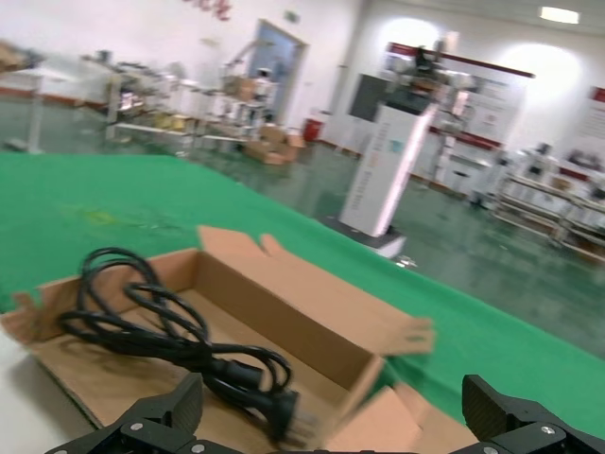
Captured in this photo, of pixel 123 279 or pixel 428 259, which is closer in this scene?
pixel 123 279

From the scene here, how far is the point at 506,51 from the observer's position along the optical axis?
559.4cm

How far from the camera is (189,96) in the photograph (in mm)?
4781

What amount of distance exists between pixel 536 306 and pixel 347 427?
3401 mm

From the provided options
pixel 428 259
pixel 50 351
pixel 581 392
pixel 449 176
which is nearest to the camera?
pixel 50 351

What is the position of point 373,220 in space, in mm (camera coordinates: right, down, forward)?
(462, -56, 2477)

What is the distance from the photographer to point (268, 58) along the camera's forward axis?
5646mm

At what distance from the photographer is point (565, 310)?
315.6cm

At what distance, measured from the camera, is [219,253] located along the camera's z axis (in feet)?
1.51

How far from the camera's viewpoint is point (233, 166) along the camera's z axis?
433.9cm

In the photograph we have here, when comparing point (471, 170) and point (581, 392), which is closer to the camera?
point (581, 392)

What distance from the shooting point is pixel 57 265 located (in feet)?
1.35

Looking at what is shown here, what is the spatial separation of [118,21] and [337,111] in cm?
370.1

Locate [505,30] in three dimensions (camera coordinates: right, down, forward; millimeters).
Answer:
(3034, -3001, 5534)

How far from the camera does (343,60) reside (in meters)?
6.43

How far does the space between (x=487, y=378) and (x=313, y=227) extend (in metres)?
0.45

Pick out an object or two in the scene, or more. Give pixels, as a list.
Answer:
- cord (181,345)

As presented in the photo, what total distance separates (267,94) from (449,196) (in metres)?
3.37
